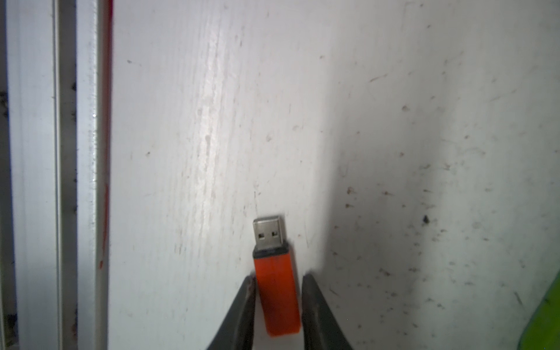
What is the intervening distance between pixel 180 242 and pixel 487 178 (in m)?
0.147

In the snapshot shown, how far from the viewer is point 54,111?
8.8 cm

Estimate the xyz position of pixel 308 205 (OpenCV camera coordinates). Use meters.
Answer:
(0.014, 0.014, 0.092)

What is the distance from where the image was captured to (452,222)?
0.306 feet

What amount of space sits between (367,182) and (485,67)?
6.8 cm

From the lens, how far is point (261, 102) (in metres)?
0.087

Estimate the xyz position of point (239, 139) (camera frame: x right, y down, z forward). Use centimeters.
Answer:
(-1.7, -1.4, 8.9)

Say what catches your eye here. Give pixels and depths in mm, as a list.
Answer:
- orange usb drive [277, 290]: 90 mm
- white table [212, 121]: 88 mm

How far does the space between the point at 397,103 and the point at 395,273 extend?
0.075 meters

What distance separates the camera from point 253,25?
8.4 cm

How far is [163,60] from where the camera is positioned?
8.6 cm

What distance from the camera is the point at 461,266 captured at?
0.314 ft

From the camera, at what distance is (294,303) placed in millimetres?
91

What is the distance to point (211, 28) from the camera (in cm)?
8.4

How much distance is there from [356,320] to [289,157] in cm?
8.4
